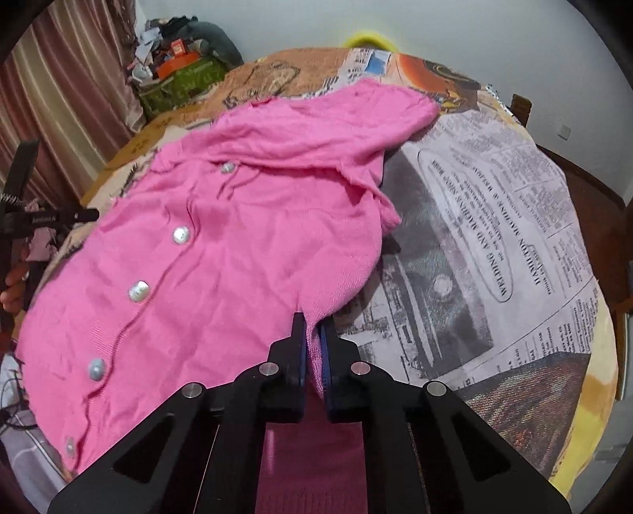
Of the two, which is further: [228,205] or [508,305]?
[228,205]

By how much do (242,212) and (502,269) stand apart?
186mm

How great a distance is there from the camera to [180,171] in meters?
0.230

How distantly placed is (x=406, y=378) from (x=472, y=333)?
0.048 metres

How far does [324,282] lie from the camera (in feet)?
0.413

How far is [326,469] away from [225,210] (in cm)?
18.1

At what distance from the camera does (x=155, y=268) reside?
0.526 ft

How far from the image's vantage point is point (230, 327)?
12.8 centimetres

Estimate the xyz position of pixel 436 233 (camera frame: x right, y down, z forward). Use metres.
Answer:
(0.085, -0.020, 0.146)

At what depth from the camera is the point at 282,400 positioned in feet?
0.216

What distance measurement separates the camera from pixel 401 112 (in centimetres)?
21.4

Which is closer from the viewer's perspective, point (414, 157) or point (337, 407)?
point (337, 407)

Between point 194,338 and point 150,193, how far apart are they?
17.1 cm

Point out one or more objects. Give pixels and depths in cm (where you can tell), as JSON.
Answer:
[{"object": "pink buttoned cardigan", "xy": [237, 237], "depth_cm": 16.3}, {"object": "bed cover", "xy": [495, 237], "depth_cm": 12.6}, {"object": "curtain", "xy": [59, 99]}]

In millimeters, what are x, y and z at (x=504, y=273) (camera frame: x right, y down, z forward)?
(124, 7, 118)

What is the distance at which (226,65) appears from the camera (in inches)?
48.86

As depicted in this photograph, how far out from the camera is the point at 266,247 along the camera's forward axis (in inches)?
6.05

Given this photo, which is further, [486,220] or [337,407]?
[486,220]
